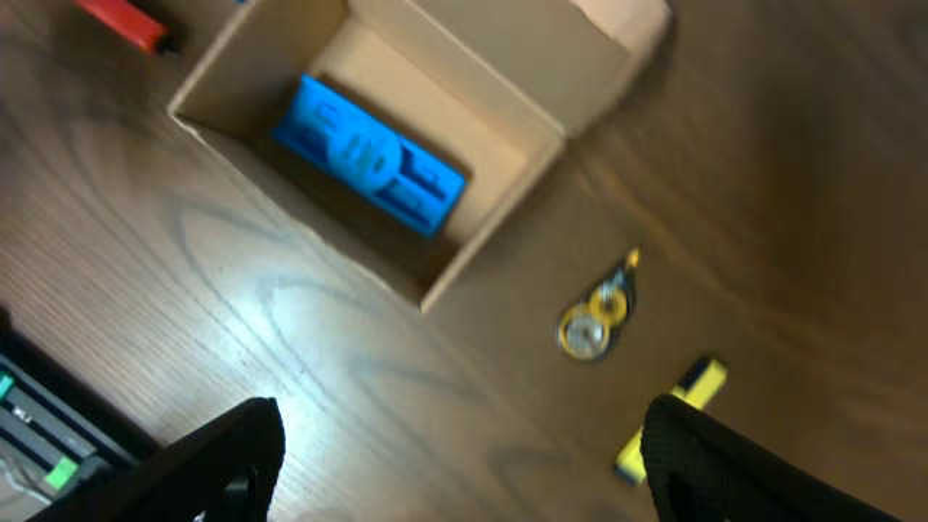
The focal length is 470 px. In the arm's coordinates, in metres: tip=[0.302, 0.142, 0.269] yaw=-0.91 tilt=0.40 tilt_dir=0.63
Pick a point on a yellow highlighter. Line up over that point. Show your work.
Yellow highlighter: pixel (701, 383)
Going straight down, the gripper lands at: (456, 292)
Gap right in the picture ≈ 0.193 m
Gap up in the picture ≈ -0.069 m
Picture right, in the arm's axes = (cos(yaw), sin(yaw)) = (cos(-0.91), sin(-0.91)) = (0.614, -0.790)
Picture up, in the arm's axes = (-sin(yaw), cos(yaw)) = (0.790, 0.614)
Move = gap right * picture right + gap up * picture up = 0.193 * (0.614, -0.790) + (-0.069) * (0.790, 0.614) = (0.064, -0.195) m
New position = tip + move = (0.302, 0.142) + (0.064, -0.195) = (0.366, -0.053) m
Length of the move = sqrt(0.064^2 + (-0.195)^2) = 0.205 m
Lined up before moving (within 0.02 m)? 0.205 >= 0.02, so no
